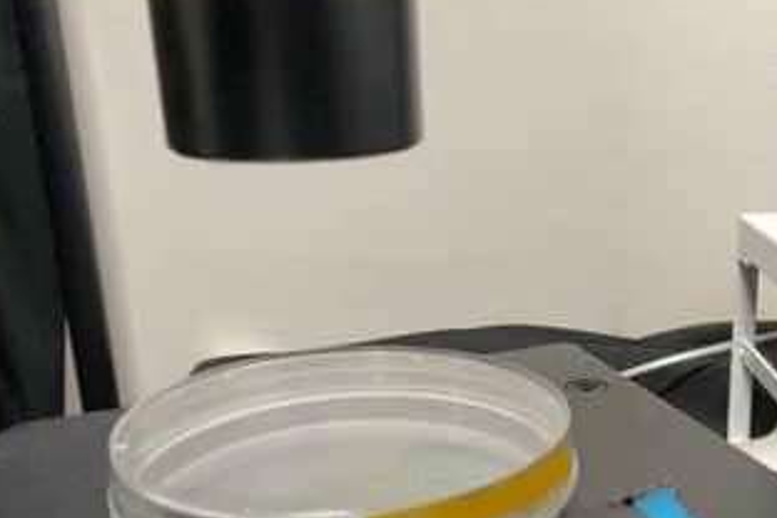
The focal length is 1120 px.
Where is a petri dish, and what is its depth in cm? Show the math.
Position in the image: (292, 484)
Edges: (109, 513), (567, 445)
Size in the image = √((567 − 109)² + (513 − 445)²) = 463 px
True size ≈ 8.4 cm
Depth = focal length × true size ÷ size in the image = 1120 × 8.4 ÷ 463 = 20.3 cm
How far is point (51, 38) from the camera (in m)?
0.870
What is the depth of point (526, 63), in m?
0.999
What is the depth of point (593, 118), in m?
1.026
